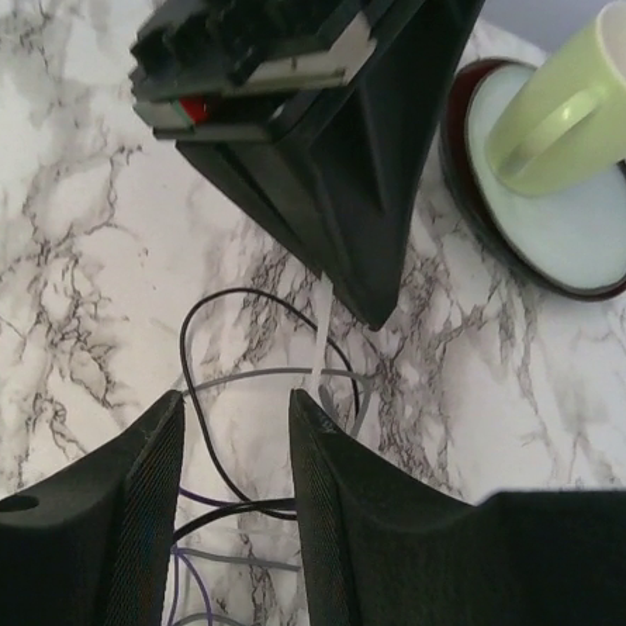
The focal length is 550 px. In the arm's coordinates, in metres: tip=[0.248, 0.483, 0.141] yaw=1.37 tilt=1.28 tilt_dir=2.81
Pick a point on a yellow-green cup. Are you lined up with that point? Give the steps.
Yellow-green cup: at (614, 90)
Spot straight below the gripper: (131, 469)
Gap right in the picture ≈ 0.222 m
Gap up in the picture ≈ 0.197 m
Picture right, in the arm's axes = (cos(yaw), sin(yaw)) = (cos(1.37), sin(1.37)) = (0.199, 0.980)
Picture up, in the arm's axes = (-sin(yaw), cos(yaw)) = (-0.980, 0.199)
Move = gap right × picture right + gap up × picture up = 0.222 × (0.199, 0.980) + 0.197 × (-0.980, 0.199) = (-0.149, 0.257) m
New position = tip + move = (0.248, 0.483) + (-0.149, 0.257) = (0.099, 0.740) m
Distance to move = √((-0.149)² + 0.257²) = 0.297 m
Lined up (within 0.02 m)? 0.297 ≥ 0.02, so no
